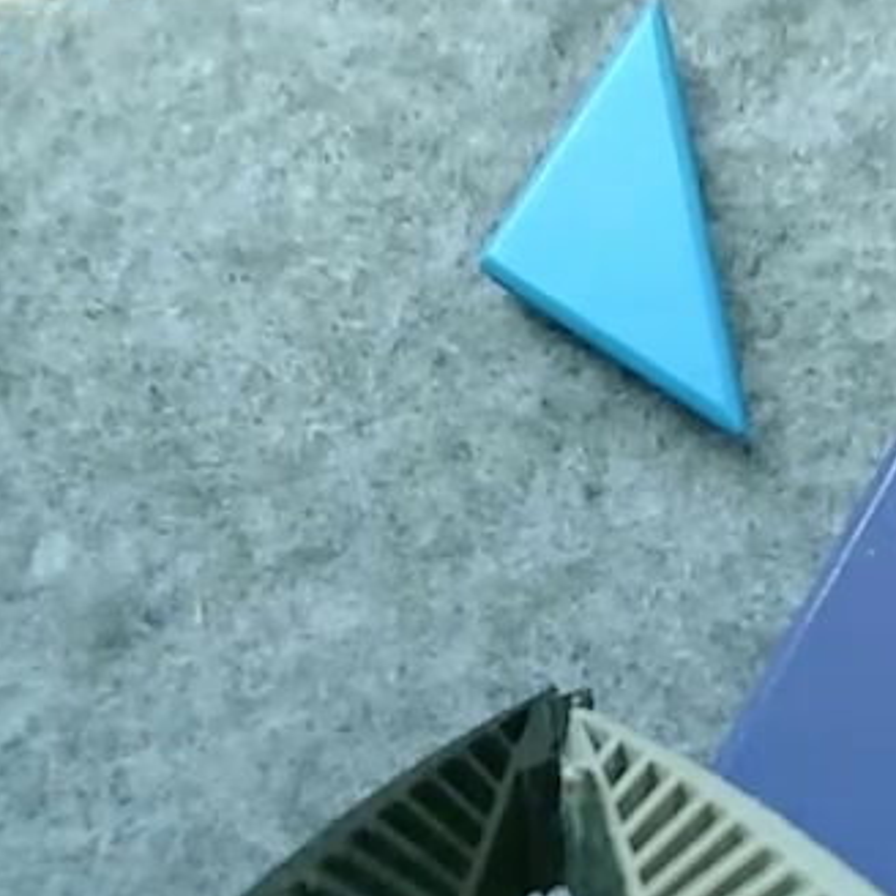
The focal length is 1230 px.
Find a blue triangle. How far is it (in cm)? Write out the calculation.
Position in the image: (599, 247)
Edge pixels: (481, 261), (703, 217)
Size in pixels = sqrt((703 - 481)**2 + (261 - 217)**2) = 226 px
Actual size ~ 2.4 cm
Distance = focal length * actual size / size in pixels = 1230 * 2.4 / 226 = 13.1 cm
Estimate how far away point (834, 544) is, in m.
0.131
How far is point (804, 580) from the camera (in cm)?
13.1
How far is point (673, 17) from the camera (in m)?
0.138
